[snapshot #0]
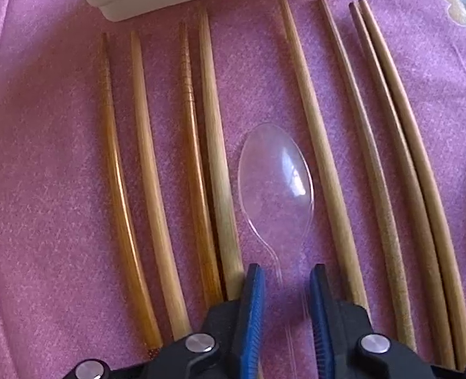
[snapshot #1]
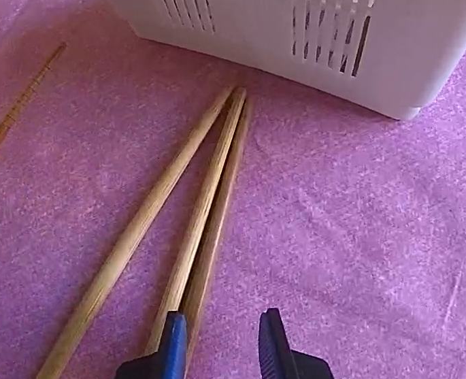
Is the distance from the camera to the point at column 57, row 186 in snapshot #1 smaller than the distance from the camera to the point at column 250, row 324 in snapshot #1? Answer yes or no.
no
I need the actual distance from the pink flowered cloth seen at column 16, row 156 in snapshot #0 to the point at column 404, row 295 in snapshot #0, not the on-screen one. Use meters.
about 0.188 metres
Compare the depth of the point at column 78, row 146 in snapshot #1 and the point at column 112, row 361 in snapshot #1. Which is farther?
the point at column 78, row 146 in snapshot #1
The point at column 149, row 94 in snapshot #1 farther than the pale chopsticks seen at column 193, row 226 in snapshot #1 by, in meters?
about 0.024 metres
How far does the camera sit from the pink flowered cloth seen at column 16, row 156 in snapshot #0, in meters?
about 0.157 metres
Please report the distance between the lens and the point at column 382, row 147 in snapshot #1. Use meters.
about 0.156 metres
